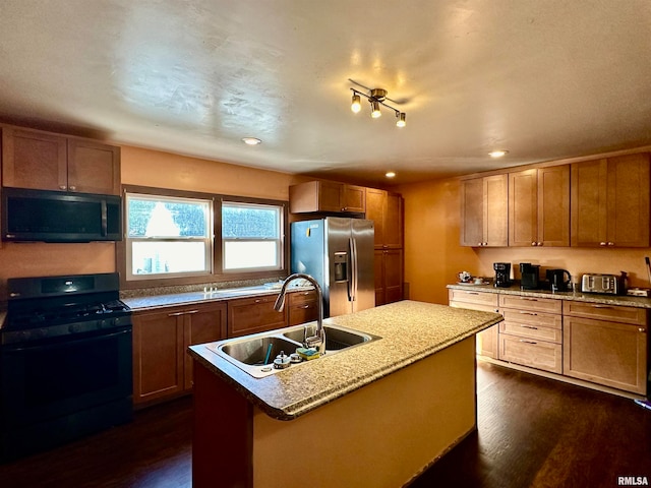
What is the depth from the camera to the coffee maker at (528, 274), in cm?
372.5
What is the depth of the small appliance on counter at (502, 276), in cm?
399.9
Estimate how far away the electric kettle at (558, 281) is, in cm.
365.8
